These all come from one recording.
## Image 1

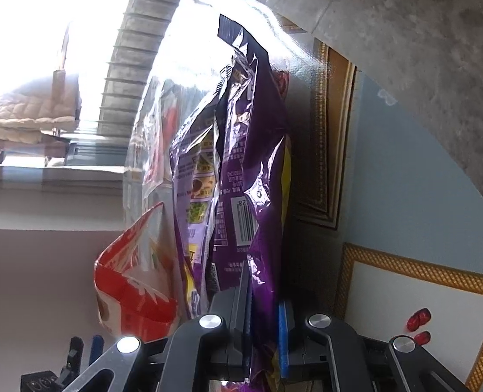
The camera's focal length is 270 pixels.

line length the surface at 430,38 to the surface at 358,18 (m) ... 0.240
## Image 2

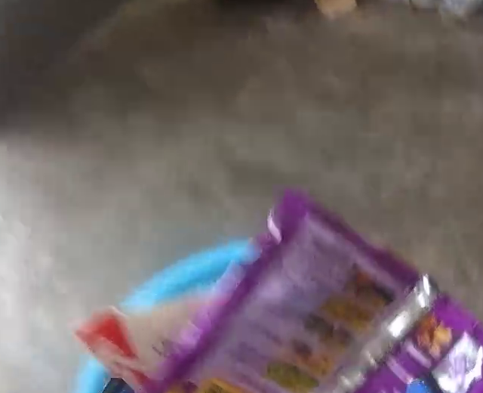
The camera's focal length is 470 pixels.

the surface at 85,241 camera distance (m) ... 0.655
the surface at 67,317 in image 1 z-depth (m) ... 1.295
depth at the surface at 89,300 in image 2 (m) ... 0.589
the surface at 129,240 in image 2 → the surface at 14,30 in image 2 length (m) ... 0.594
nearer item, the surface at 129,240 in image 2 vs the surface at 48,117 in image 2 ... surface at 129,240 in image 2
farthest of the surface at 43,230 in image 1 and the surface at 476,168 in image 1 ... surface at 43,230 in image 1
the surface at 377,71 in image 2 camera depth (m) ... 0.817
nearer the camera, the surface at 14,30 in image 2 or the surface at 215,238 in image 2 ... surface at 215,238 in image 2
